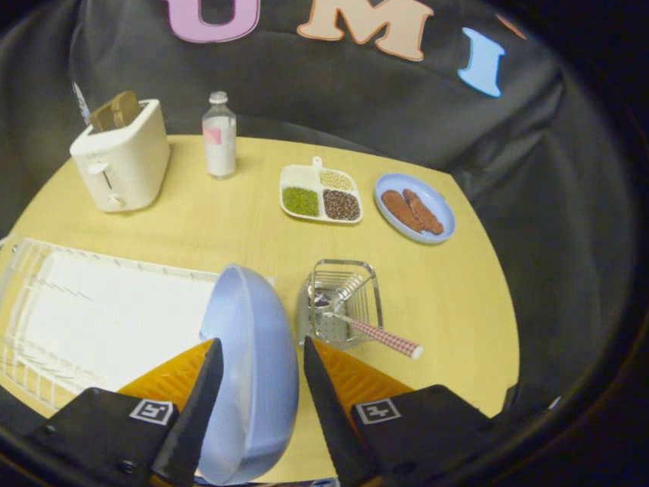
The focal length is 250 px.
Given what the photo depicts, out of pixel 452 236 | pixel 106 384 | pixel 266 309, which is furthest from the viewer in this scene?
pixel 452 236

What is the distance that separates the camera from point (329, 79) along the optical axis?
0.573 meters

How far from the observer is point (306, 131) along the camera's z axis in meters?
0.740

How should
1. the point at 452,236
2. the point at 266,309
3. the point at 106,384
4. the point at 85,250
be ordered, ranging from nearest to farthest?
1. the point at 266,309
2. the point at 106,384
3. the point at 85,250
4. the point at 452,236

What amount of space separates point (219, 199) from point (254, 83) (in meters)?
0.464

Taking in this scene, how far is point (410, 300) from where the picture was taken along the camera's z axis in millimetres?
395

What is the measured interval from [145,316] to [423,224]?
53.4 centimetres

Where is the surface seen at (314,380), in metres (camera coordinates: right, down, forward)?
(-0.001, 0.078, 0.108)

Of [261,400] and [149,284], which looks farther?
[149,284]

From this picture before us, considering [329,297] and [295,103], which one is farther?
[295,103]

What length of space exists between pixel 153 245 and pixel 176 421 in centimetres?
38.0

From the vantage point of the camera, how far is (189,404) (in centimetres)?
6.3

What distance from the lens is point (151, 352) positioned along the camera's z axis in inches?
9.27

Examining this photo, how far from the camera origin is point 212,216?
410mm

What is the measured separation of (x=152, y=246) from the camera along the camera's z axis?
13.35 inches

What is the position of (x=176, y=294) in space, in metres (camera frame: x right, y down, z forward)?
(-0.203, 0.083, 0.297)

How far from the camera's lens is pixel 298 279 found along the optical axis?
37.3 cm

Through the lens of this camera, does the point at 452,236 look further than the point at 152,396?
Yes

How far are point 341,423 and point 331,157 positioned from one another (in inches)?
25.42

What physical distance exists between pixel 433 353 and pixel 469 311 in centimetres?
13.3

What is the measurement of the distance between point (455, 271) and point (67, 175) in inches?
38.28

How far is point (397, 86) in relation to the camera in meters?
0.573

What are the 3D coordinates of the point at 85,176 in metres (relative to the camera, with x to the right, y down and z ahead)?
(-0.385, -0.134, 0.258)
